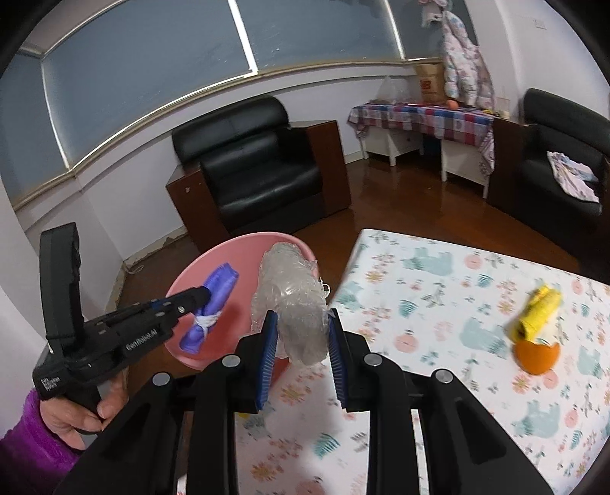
[request] What distance is the spot at (362, 176) from the camera at (m)? No need to be exact.
[reply] 1.7 meters
[request] What is the distance between the camera and the spot at (166, 245) (m)? No need to be exact.
[reply] 1.7 meters
[request] Can you tell how far the spot at (127, 195) is from the camera (m)? No need to be exact.
[reply] 1.4 meters
[request] 0.2 meters: is the spot at (306, 358) farther than that from the camera?
[reply] no
